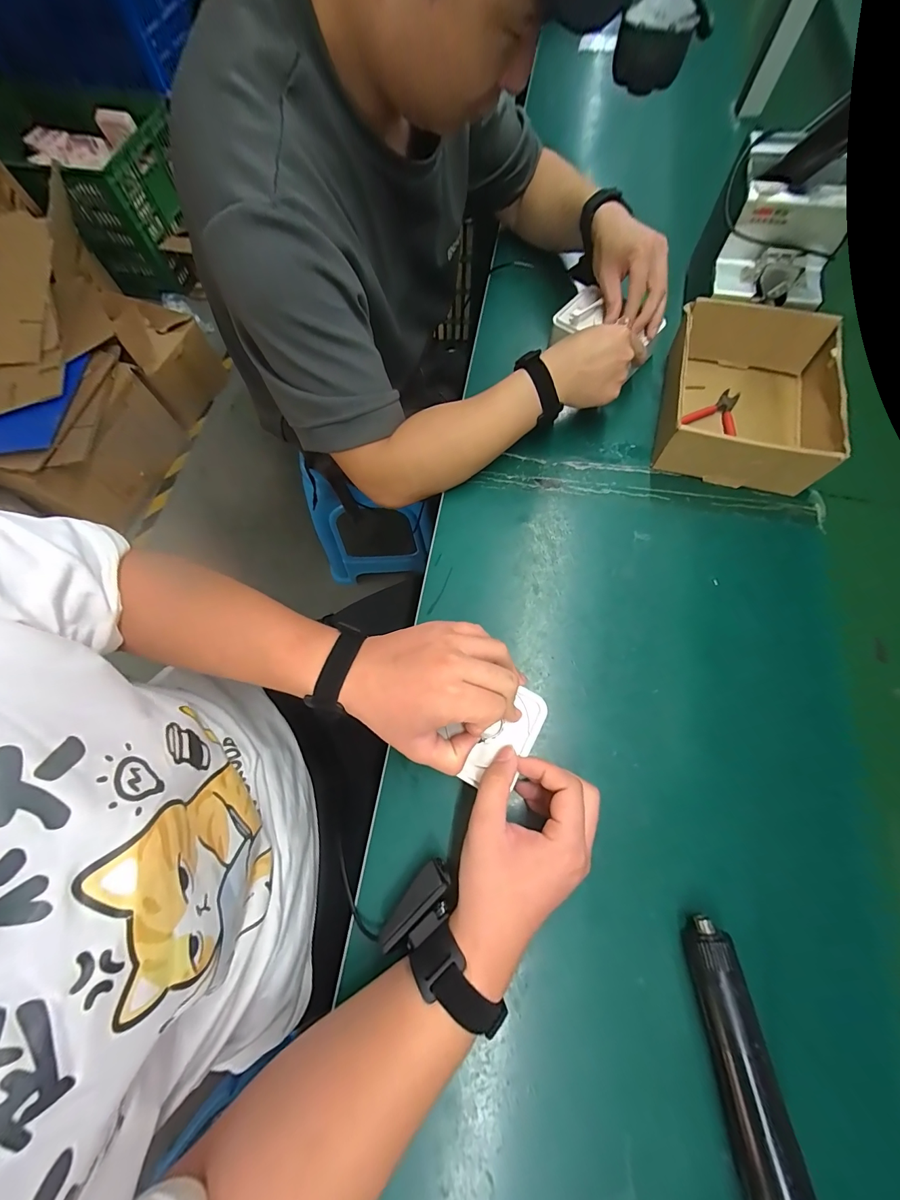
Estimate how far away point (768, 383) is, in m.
0.436
